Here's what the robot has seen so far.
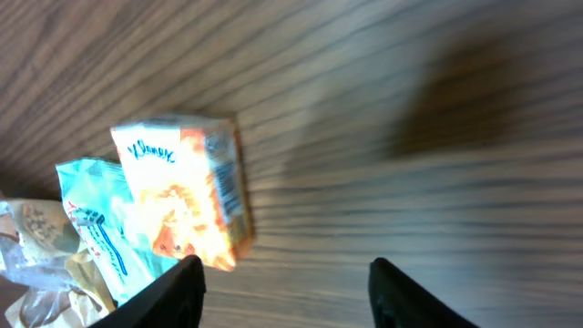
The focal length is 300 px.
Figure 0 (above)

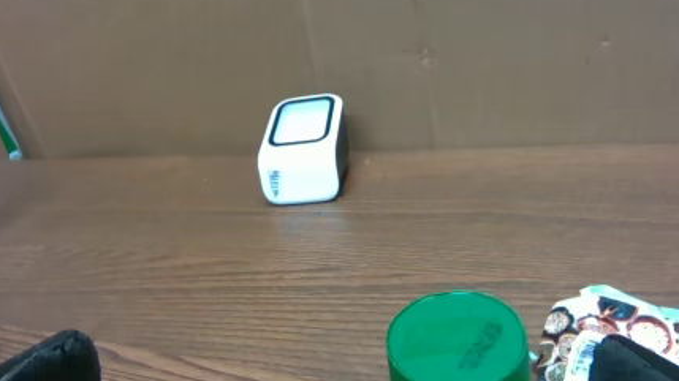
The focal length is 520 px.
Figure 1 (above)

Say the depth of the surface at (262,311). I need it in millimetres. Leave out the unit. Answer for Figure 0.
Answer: 187
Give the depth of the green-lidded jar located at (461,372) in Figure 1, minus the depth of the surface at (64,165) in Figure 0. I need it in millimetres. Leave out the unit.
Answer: 36
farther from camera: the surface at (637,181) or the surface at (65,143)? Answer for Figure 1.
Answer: surface at (65,143)
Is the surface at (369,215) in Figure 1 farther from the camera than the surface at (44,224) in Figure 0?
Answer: yep
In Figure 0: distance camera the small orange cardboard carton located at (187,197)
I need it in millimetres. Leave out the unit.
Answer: 137
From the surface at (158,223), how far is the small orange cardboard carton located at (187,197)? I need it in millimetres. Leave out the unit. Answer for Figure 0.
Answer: 32
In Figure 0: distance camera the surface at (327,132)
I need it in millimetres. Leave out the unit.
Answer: 127
